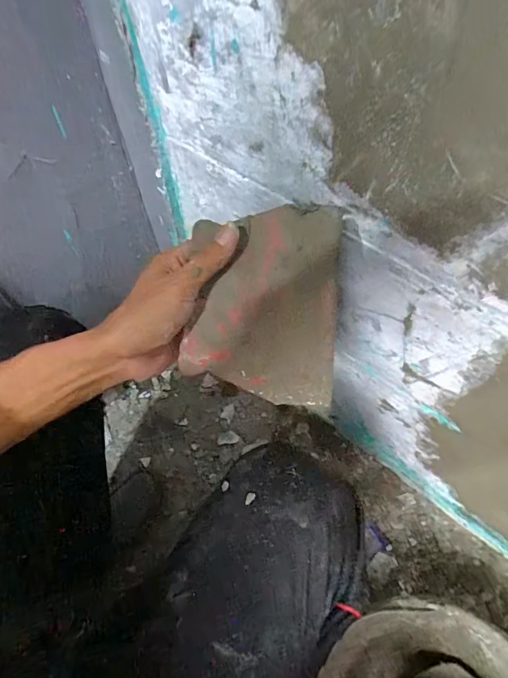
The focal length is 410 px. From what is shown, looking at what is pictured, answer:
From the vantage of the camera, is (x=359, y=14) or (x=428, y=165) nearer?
(x=359, y=14)

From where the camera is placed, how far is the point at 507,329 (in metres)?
0.356

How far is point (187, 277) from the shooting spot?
1.125 feet

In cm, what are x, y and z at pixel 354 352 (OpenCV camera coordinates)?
(13.7, 1.8, 55.7)

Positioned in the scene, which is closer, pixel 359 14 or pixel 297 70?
pixel 359 14

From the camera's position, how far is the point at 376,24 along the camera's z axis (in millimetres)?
270

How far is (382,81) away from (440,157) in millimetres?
68

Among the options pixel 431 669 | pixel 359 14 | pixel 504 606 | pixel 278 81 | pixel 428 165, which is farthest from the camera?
pixel 504 606

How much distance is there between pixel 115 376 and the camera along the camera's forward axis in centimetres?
34.3

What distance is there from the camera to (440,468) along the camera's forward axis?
2.016 feet

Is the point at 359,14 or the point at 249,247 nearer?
the point at 359,14

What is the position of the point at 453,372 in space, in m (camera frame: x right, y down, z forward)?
(0.214, 0.036, 0.438)

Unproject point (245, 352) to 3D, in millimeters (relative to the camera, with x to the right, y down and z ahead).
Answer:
(-7, 11, 352)

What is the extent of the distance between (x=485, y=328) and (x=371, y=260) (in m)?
0.124

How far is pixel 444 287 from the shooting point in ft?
1.228

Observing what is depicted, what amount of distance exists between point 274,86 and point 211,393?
0.597 m

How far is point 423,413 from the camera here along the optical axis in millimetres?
541

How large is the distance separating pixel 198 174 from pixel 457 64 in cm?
35.9

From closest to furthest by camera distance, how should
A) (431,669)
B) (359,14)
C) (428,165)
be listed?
(359,14) → (428,165) → (431,669)

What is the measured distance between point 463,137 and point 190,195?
1.326 ft

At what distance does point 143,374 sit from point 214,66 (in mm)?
306

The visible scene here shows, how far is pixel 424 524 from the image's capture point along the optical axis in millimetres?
687

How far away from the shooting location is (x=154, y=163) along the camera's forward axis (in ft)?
1.902
